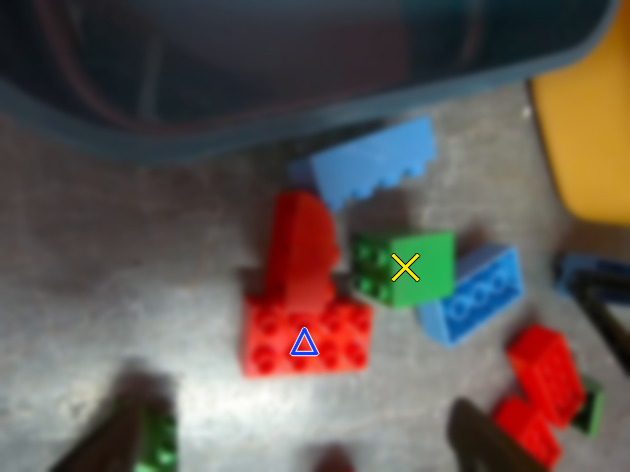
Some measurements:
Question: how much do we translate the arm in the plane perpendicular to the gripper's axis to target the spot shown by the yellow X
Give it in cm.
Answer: right: 5.4 cm, up: 0.9 cm

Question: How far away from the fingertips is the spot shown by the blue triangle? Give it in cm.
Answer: 5.5 cm

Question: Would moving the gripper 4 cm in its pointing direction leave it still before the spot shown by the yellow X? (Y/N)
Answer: Y

